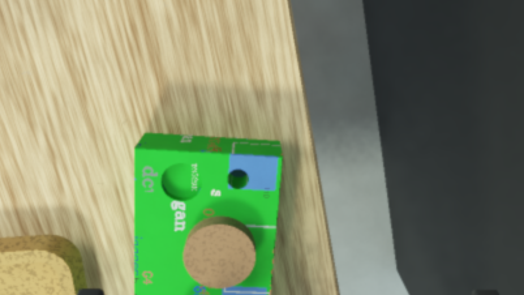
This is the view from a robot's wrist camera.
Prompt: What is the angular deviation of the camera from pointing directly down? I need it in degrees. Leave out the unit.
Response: 19

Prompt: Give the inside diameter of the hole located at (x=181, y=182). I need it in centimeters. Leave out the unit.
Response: 2.2

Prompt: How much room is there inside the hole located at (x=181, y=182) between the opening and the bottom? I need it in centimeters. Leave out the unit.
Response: 0.5

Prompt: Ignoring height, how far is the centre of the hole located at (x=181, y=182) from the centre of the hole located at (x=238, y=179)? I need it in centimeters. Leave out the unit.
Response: 3.0

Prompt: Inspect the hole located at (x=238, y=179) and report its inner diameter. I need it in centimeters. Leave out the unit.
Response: 1.2

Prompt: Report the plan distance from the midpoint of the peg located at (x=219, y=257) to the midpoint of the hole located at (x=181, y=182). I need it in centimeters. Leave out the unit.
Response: 4.4

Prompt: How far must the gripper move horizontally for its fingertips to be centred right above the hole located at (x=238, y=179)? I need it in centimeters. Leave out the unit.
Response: 2.5

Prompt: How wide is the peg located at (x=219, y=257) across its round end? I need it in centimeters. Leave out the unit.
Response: 3.9

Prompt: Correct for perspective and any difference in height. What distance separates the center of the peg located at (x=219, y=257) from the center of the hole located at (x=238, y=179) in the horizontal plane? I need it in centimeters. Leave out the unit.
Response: 4.2

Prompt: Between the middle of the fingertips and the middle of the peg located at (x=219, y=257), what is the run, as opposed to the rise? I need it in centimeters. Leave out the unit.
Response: 6.5

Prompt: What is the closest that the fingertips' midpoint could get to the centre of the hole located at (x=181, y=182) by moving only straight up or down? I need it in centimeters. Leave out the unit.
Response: 5.1

